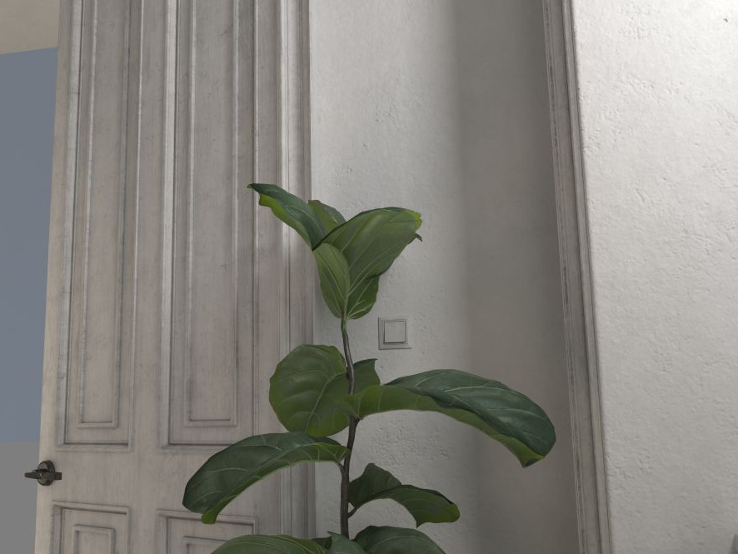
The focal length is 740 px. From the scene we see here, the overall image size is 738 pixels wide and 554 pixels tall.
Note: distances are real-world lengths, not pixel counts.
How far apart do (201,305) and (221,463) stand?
2.70 ft

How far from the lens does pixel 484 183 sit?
1.83m

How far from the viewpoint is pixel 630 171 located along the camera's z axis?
55.3 inches

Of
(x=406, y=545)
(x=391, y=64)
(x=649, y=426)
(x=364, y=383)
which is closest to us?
(x=406, y=545)

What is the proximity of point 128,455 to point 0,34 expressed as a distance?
2.13 meters

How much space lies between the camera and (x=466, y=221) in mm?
1820

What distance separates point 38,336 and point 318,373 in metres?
43.9

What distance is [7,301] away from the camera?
134 feet

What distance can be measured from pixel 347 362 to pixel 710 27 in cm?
94

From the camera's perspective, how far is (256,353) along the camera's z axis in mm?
1900

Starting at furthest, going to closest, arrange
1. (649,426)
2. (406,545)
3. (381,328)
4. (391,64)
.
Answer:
(391,64), (381,328), (649,426), (406,545)

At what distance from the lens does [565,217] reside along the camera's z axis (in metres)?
1.51

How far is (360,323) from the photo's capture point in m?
1.82

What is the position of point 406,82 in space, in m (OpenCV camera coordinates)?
(0.09, -0.50, 1.91)

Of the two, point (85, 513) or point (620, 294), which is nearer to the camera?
point (620, 294)

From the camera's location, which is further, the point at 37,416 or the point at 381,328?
the point at 37,416

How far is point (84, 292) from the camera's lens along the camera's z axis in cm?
237

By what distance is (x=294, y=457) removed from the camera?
52.3 inches

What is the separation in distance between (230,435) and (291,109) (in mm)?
876

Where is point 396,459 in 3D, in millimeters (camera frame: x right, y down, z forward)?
(66, 434, 1751)

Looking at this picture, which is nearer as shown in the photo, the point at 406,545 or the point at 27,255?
the point at 406,545

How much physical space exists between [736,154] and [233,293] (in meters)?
1.24

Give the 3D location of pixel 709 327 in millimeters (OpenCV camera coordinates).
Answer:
(608, 91, 1331)
